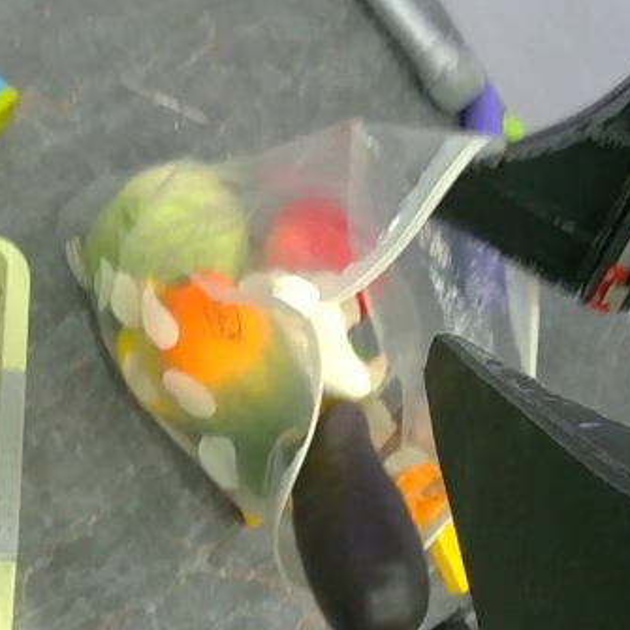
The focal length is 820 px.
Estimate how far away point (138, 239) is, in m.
0.412
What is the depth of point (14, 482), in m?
0.336
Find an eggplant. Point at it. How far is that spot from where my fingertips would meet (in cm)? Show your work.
Where the fingertips would meet: pixel (190, 358), depth ≈ 14.9 cm
Eggplant: pixel (360, 527), depth ≈ 28.1 cm
Ahead = object depth − fingertip depth = 28.1 − 14.9 = 13.2 cm
Right of the fingertips ≈ 5.7 cm
Down from the fingertips ≈ 7.5 cm
Total distance = √(ahead² + right² + down²) = √(13.2² + 5.7² + 7.5²) = 16.2 cm
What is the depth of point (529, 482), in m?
0.103
